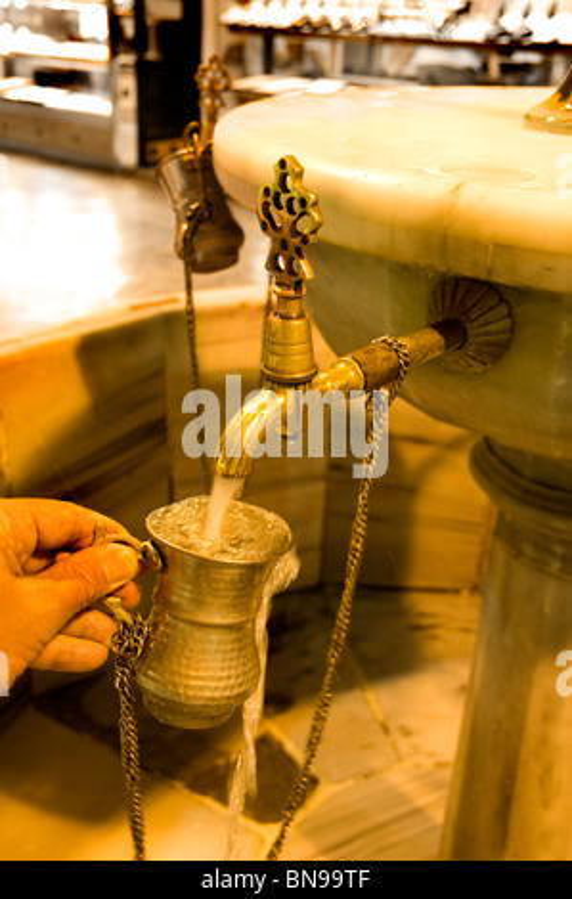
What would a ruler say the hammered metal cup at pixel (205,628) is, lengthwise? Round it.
~4 inches
